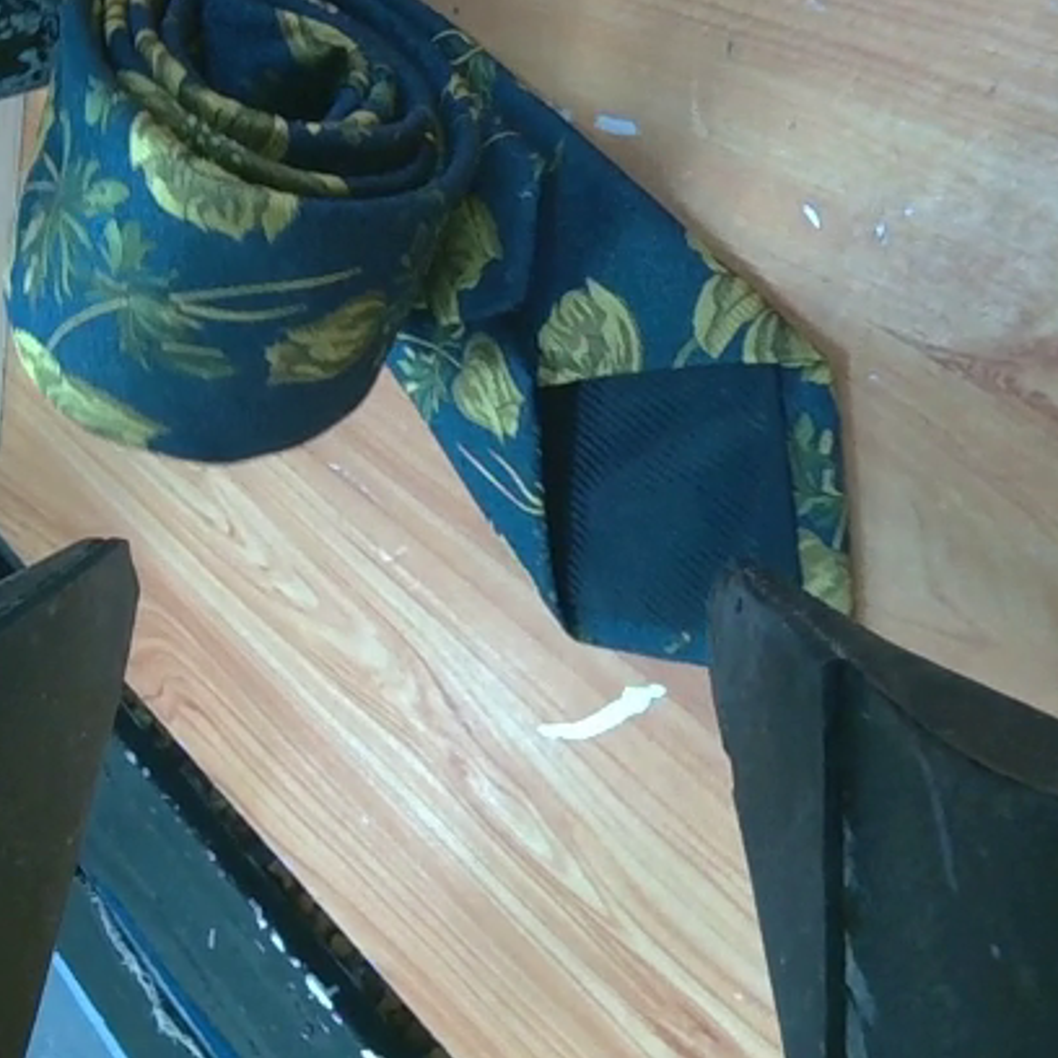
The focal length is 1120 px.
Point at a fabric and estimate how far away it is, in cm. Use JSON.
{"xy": [320, 213], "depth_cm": 15.5}
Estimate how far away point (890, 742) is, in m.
0.085
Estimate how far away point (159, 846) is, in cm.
34.7
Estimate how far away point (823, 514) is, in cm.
16.6
